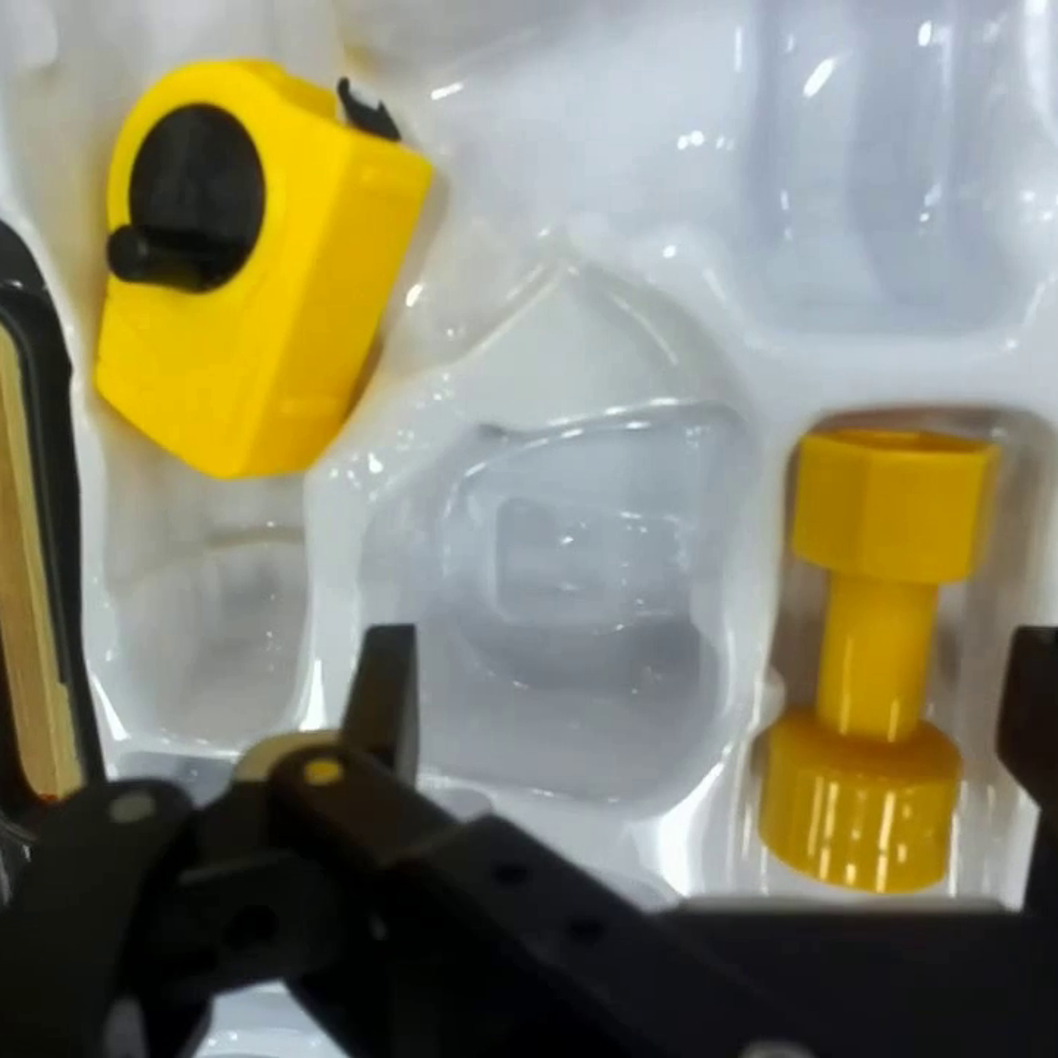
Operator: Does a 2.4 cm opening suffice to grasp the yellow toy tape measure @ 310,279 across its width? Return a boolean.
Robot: false
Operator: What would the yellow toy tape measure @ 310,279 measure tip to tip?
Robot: 6 cm
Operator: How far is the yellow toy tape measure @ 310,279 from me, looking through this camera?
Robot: 16 cm
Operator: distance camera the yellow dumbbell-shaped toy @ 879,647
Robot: 15 cm
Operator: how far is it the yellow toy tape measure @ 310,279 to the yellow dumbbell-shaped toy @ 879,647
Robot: 10 cm
